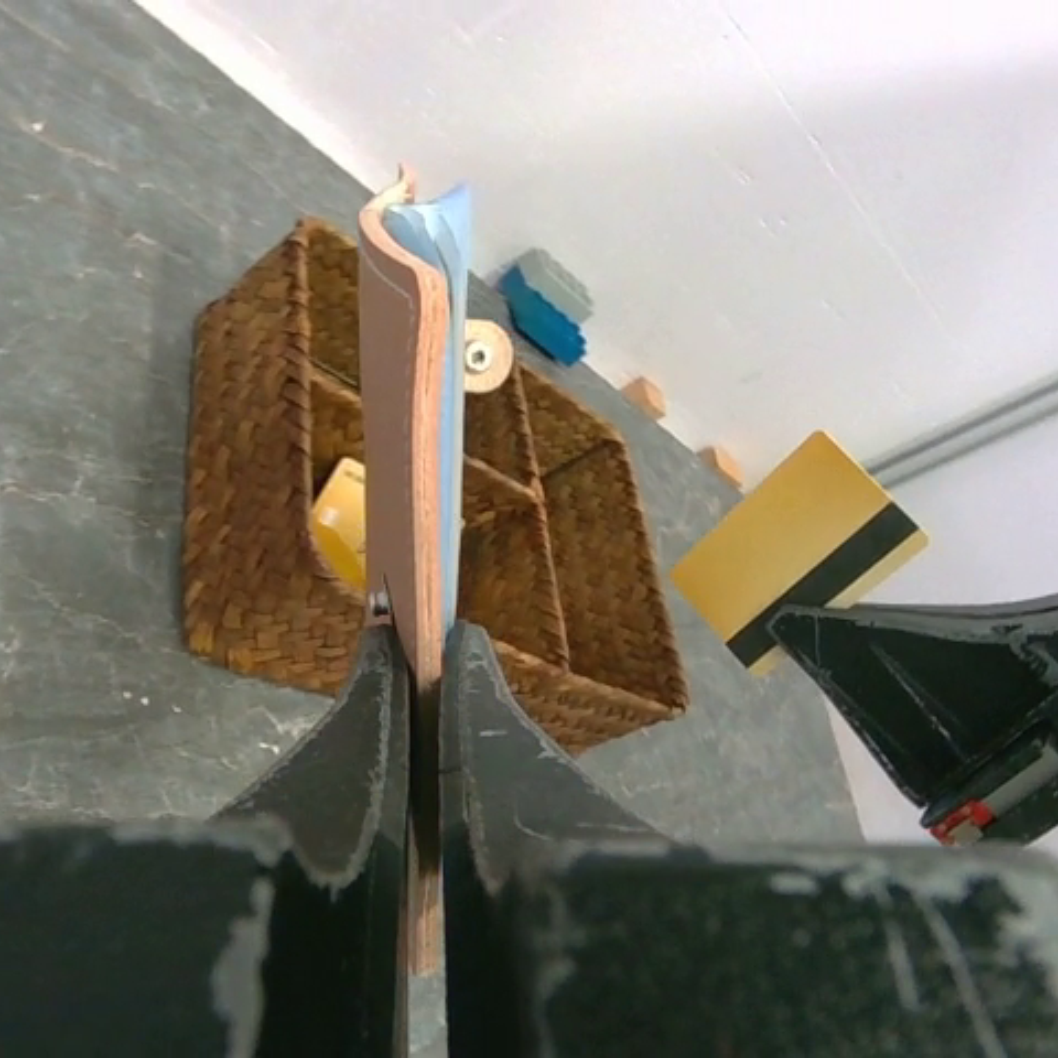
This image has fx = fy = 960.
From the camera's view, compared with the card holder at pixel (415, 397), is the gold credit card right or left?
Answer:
right
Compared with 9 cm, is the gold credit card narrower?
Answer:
Yes.
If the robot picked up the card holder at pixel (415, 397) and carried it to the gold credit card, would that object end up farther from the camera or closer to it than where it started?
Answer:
farther
